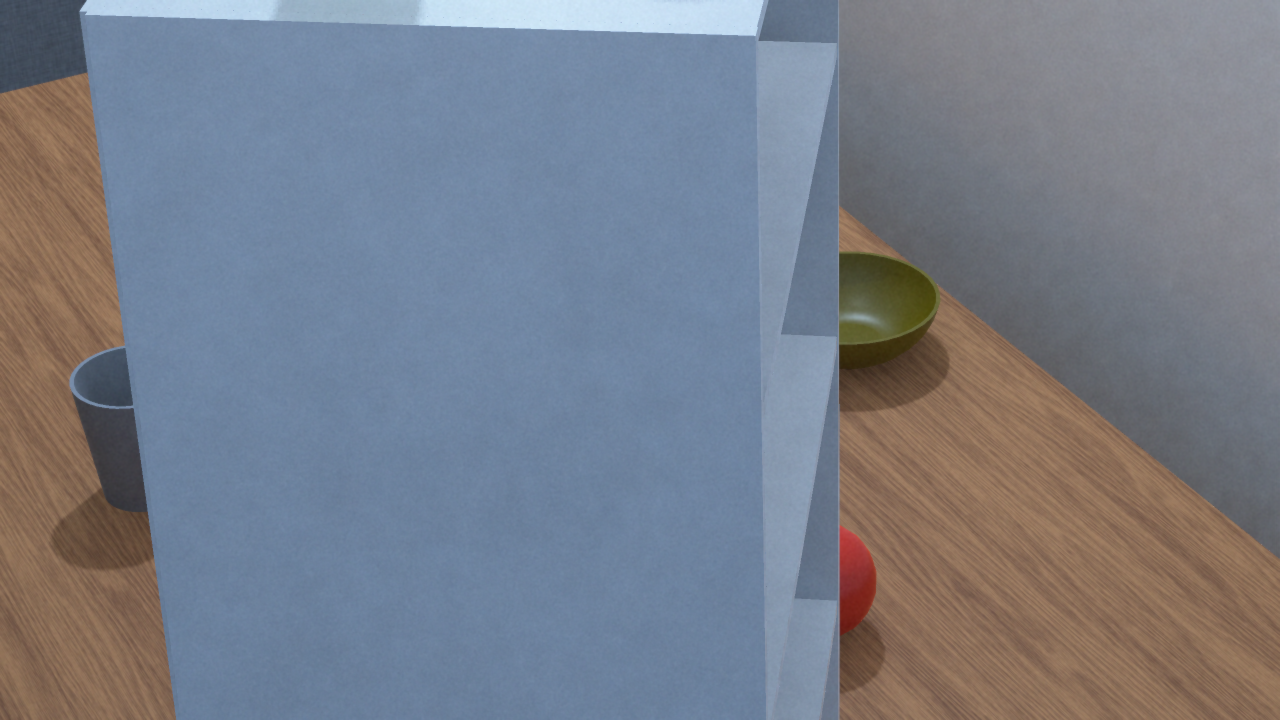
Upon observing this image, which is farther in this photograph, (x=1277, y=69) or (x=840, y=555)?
(x=1277, y=69)

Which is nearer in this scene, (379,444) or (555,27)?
(555,27)

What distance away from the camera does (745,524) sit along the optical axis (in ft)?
4.25

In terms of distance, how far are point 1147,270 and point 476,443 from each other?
44.72 inches

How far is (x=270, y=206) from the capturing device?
124.7 centimetres

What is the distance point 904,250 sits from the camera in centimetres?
266.8

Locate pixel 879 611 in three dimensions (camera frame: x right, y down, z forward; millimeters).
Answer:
(153, 161, 2023)

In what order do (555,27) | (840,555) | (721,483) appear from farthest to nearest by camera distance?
(840,555) → (721,483) → (555,27)

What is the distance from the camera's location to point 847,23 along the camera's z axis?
265.0cm

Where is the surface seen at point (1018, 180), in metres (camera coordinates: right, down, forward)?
(0.295, -0.140, 2.467)

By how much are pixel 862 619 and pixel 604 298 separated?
30.68 inches

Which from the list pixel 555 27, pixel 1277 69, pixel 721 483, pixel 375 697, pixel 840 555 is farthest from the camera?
pixel 1277 69

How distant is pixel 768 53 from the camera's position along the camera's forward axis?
1.55 meters

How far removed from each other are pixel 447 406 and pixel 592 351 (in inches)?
2.66

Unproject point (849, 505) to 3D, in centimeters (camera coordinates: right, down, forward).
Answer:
(14.1, 9.8, 212.7)

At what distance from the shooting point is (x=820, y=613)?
1724 millimetres

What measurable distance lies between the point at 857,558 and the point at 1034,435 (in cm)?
27.4

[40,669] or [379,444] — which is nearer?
[379,444]

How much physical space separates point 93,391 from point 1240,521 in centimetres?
83.1

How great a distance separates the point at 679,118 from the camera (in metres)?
1.20

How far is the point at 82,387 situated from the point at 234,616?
815mm

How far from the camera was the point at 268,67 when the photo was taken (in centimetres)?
121.5

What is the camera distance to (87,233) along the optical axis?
2.49 meters
